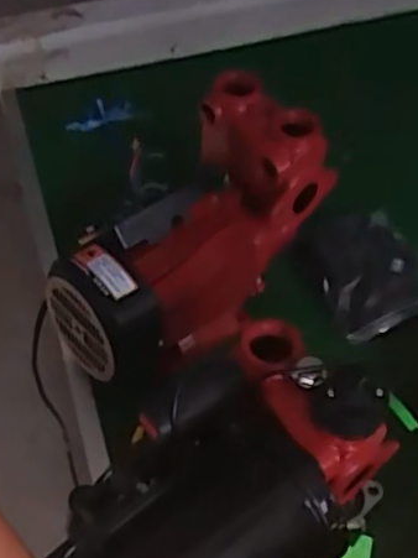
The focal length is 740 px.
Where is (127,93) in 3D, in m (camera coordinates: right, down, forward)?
(-0.103, -0.225, 0.988)

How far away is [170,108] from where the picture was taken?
37.27 inches

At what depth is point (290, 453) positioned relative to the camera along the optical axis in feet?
1.517

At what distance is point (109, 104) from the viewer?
3.152 ft

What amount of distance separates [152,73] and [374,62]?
1.132ft

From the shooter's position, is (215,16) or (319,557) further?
(215,16)

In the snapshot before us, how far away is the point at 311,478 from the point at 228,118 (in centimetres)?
35.8

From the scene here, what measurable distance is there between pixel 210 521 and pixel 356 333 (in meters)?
0.334

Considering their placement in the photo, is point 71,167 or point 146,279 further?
point 71,167

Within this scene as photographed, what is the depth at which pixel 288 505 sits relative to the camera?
1.420ft

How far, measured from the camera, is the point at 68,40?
1.104 m

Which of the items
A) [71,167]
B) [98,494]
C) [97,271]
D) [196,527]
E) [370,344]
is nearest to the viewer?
[196,527]

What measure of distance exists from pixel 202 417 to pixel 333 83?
820 millimetres

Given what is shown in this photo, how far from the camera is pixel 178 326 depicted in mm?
717

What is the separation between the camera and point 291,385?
494 millimetres

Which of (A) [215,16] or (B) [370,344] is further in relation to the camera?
(A) [215,16]

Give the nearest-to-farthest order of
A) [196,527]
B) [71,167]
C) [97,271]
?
[196,527]
[97,271]
[71,167]

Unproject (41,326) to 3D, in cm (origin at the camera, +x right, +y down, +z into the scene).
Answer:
(-19.8, 5.6, 87.3)

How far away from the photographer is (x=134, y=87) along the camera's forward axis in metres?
0.994

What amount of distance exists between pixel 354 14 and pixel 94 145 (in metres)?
0.422

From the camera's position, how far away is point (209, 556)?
413mm

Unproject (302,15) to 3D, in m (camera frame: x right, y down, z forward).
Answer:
(0.123, -0.345, 1.109)

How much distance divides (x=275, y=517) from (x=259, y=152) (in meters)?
0.344
